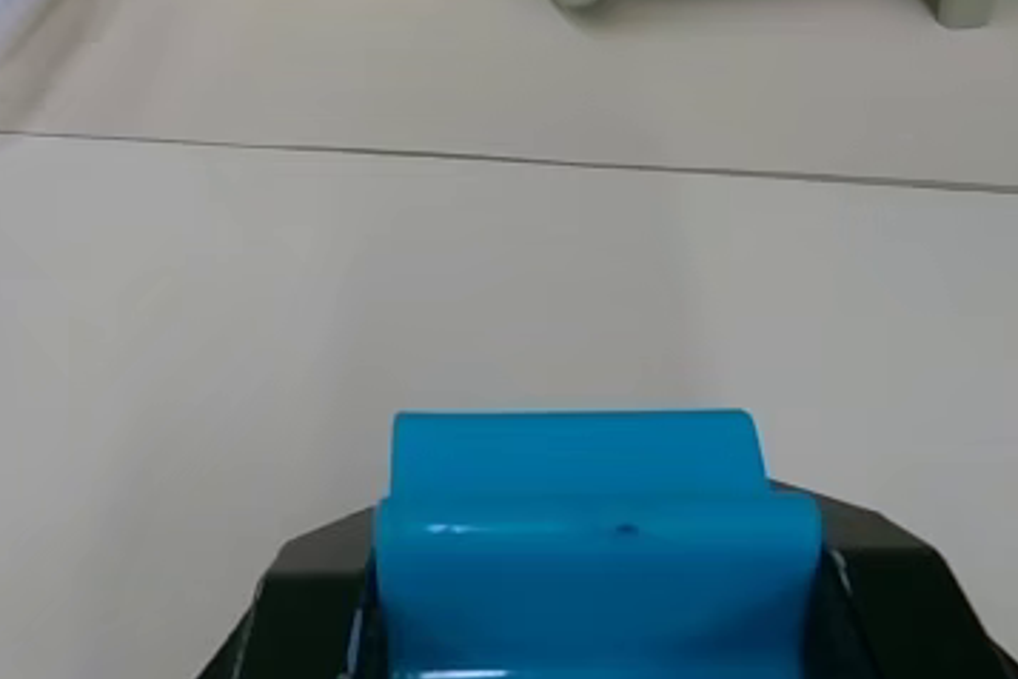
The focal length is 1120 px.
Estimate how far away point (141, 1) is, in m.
0.22
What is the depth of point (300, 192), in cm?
18.3
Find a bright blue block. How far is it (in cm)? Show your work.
Position in the image: (597, 657)
Edges: (387, 626), (806, 621)
Span in pixels = √((806 − 387)² + (626 − 621)²) = 419 px
Real span ≈ 2.9 cm
Distance from the camera = focal length × real span ÷ span in pixels = 1120 × 2.9 ÷ 419 = 7.8 cm
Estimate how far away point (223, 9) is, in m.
0.22
